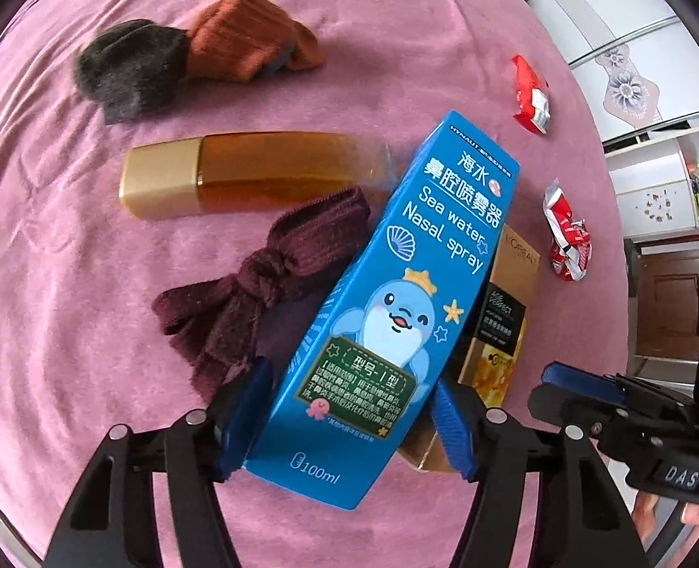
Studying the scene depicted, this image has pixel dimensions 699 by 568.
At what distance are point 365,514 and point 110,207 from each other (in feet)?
0.707

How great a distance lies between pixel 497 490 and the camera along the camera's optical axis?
0.146 feet

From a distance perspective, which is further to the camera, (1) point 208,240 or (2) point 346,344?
(1) point 208,240

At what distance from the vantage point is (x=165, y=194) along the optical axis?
0.092 m

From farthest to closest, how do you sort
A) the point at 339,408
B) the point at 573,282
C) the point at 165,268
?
1. the point at 573,282
2. the point at 165,268
3. the point at 339,408

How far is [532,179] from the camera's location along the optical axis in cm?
18.8

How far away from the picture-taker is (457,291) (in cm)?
10.1

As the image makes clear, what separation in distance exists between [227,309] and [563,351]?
0.253 m

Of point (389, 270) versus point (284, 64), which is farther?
point (284, 64)

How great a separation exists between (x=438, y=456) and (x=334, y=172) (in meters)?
0.127

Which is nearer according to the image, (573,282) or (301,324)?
(301,324)

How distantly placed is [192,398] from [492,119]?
266 mm

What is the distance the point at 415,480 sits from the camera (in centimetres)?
13.9

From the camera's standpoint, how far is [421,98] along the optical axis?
6.18 inches

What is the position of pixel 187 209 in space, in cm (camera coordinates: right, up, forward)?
(-6.7, 3.1, 10.3)

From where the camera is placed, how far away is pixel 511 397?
0.548 ft

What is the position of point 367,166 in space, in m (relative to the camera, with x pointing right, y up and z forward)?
(0.008, 0.051, 0.118)

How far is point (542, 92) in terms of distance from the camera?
17.6 centimetres

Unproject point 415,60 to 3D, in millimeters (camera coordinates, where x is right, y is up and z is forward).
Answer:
(48, 161, 157)

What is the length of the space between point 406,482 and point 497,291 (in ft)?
0.393

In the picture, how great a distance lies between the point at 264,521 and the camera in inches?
4.36

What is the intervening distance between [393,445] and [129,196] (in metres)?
0.140

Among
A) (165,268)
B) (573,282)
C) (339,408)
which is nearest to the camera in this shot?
(339,408)
